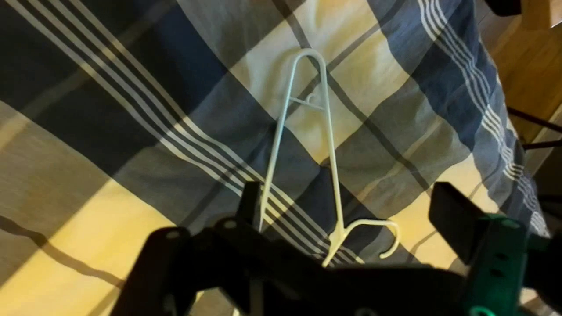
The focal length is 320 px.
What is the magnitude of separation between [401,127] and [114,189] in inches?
12.96

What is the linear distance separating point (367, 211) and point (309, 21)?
0.237 meters

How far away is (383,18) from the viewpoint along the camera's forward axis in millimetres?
358

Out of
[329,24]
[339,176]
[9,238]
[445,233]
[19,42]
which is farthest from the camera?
[339,176]

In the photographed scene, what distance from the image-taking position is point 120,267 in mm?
308

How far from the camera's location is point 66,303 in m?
0.294

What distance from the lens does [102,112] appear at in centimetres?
27.3

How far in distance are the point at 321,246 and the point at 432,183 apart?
18.2 cm

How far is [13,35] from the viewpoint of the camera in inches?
9.35

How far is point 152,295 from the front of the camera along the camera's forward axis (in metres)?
0.082

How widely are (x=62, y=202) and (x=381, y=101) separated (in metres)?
0.345

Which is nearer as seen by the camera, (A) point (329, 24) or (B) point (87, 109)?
(B) point (87, 109)

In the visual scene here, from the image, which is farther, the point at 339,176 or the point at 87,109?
the point at 339,176

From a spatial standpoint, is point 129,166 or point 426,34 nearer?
point 129,166

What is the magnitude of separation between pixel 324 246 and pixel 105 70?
0.297 m

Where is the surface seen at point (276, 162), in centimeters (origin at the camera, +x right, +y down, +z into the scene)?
(-0.8, 0.3, 35.0)

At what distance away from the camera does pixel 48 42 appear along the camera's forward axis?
24.7cm

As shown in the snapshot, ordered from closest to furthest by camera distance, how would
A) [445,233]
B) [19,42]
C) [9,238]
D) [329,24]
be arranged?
[445,233] < [19,42] < [9,238] < [329,24]

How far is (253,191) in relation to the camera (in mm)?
143

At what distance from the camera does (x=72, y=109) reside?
10.39 inches

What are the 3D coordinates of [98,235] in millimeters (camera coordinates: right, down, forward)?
(-168, 69, 294)

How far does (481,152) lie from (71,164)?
0.512 metres

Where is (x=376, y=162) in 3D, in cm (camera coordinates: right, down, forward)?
(11.7, 0.4, 40.5)
